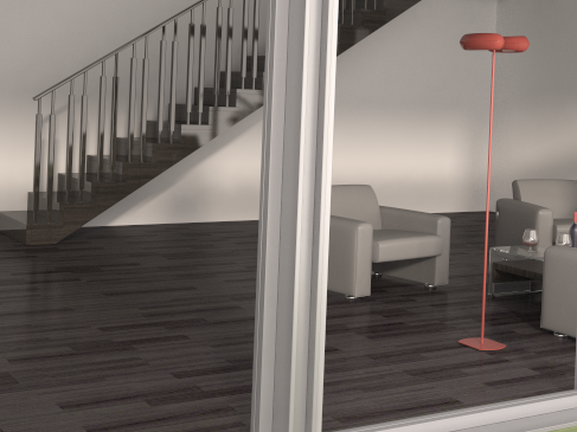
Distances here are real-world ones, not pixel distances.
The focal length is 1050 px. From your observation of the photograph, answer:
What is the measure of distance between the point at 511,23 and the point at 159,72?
4900 mm

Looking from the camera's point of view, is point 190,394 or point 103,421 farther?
point 190,394

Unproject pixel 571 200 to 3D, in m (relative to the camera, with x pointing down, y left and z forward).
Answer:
(-0.13, -2.51, 9.18)

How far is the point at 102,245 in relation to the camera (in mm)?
9479

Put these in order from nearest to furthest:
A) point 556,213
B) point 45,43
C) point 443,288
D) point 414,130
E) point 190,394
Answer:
1. point 190,394
2. point 443,288
3. point 556,213
4. point 45,43
5. point 414,130

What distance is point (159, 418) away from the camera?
4704 millimetres

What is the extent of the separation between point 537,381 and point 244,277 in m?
3.19

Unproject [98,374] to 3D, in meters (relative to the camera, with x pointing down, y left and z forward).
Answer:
(0.76, 0.91, 5.38)

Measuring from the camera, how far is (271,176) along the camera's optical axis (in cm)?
402

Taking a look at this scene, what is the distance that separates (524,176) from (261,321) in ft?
29.2

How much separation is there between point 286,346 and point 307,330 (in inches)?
4.1

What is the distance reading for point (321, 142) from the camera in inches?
156

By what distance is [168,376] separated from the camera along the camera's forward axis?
17.6 ft

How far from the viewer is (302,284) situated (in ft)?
13.3

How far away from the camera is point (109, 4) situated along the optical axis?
10.5 m

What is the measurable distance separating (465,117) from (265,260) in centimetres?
908

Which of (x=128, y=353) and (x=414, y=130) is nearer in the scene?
(x=128, y=353)

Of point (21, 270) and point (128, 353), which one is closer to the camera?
point (128, 353)

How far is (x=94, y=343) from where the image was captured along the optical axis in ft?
19.6

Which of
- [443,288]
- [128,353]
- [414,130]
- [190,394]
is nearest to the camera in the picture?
[190,394]

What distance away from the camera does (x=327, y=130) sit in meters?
3.96

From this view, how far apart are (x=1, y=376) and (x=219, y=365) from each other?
105 centimetres

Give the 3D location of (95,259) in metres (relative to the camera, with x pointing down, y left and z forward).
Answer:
(0.34, 1.53, 8.73)
